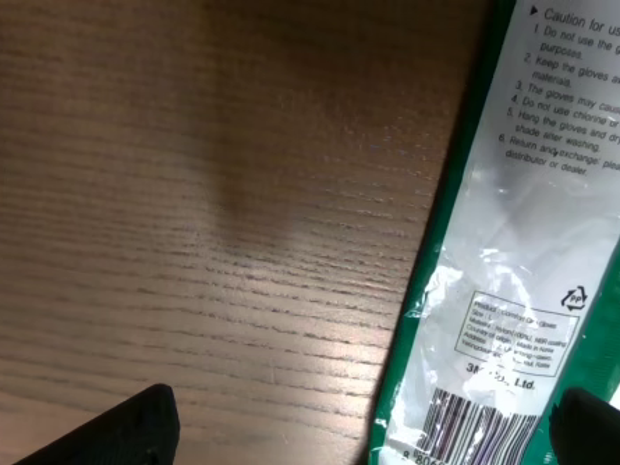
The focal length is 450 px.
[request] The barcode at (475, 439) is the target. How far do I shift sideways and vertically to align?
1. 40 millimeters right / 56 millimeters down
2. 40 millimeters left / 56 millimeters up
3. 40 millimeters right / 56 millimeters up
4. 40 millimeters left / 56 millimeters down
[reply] 1
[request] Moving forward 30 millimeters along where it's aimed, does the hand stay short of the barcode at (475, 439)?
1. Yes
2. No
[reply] 1
